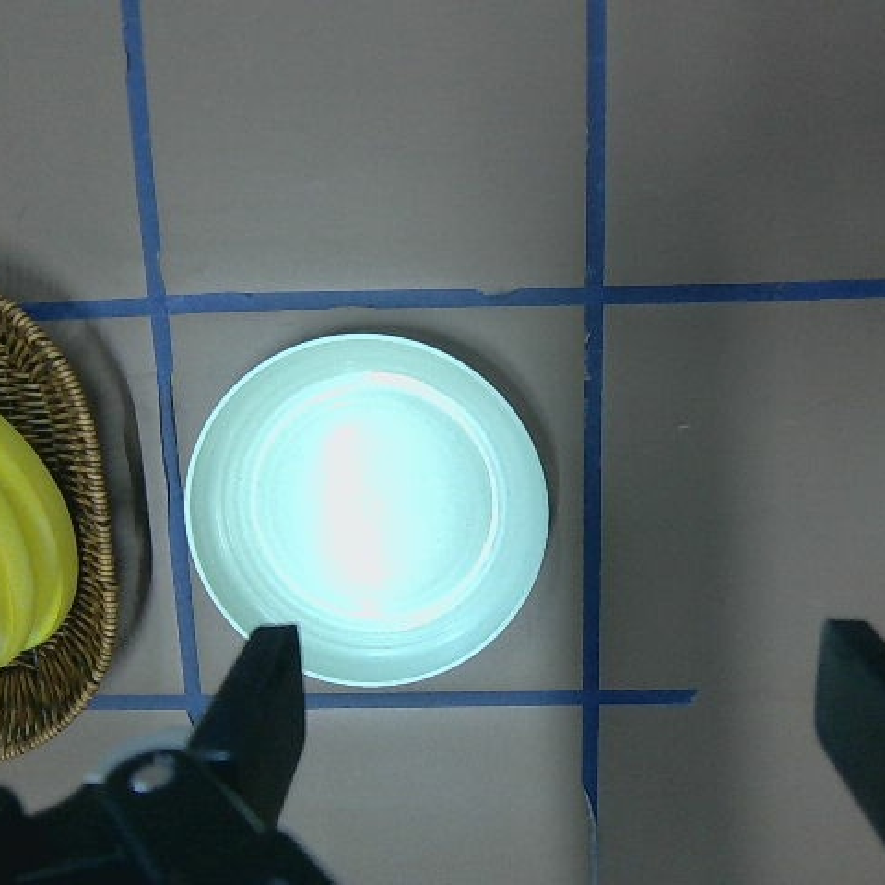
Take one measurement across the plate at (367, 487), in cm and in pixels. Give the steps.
Actual span ~ 19.6 cm
Opposite edges: (213, 413), (522, 602)
Span in the image = sqrt((522 - 213)**2 + (602 - 413)**2) = 362 px
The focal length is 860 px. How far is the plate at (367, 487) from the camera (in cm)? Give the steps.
Distance = focal length * actual span / span in the image = 860 * 19.6 / 362 = 46.6 cm
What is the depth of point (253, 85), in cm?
44.6
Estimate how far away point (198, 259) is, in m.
0.464
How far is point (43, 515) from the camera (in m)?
0.448
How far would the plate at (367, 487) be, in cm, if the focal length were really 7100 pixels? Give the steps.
Distance = focal length * actual span / span in the image = 7100 * 19.6 / 362 = 384.4 cm
